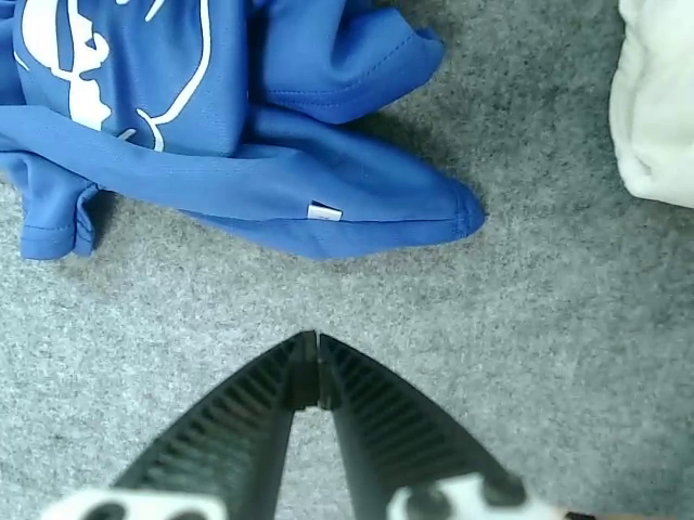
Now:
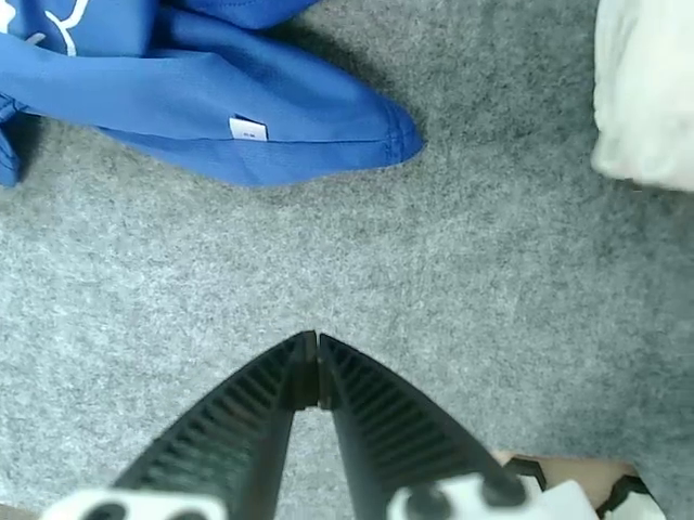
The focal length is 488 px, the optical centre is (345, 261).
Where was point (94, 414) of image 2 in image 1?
hidden
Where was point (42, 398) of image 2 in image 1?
[109, 451]
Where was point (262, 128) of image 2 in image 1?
[339, 213]
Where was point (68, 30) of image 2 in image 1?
[158, 126]
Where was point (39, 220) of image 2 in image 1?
[111, 285]
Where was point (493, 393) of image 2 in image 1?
[552, 453]
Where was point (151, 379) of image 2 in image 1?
hidden
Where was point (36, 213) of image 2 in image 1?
[108, 279]
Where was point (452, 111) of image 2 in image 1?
[513, 186]
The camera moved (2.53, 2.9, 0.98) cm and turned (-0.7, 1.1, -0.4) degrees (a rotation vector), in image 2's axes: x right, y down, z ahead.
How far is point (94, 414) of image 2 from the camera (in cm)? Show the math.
Match in image 1: hidden, so can't triangulate
Depth by eye ≈ 27.0 cm
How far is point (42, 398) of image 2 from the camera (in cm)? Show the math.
Match in image 1: (109, 451)
Lens distortion: small
Without the rotation = (109, 451) rotated by (0.7, -1.1, 0.4) degrees = (97, 444)
Shift in x = 97 - 42 = 55 px
Pixels from centre = 97 - 345 = -248 px
Depth = (focal length × move right - pixels from centre × move ahead) / shift = (488 × 2.53 - (-248) × 0.98) / 55 = (1234.64 - (-243.04)) / 55 = 1477.68 / 55 = 26.9 cm
